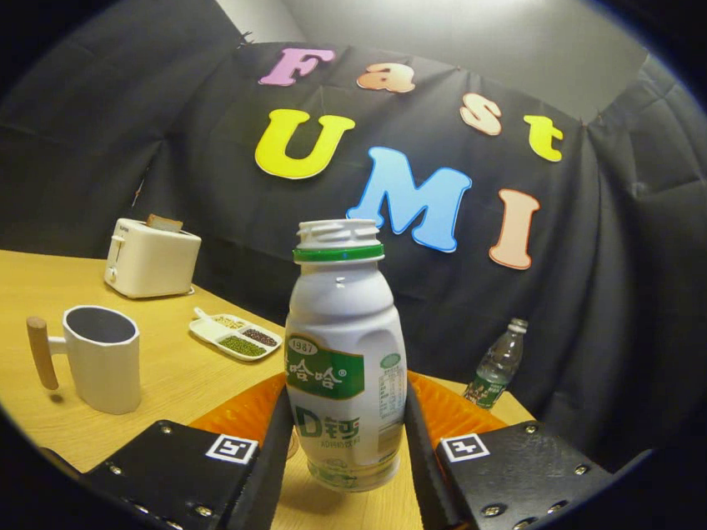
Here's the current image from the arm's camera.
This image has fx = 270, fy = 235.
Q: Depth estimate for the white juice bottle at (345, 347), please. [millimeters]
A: It's roughly 96 millimeters from the lens.
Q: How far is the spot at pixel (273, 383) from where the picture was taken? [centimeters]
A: About 12.4 centimeters.
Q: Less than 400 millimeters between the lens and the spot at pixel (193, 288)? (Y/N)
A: N
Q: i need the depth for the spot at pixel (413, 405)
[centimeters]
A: It's about 10.6 centimeters away.
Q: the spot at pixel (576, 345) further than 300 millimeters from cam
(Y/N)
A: Y
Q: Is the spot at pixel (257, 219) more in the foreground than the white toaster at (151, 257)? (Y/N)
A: N
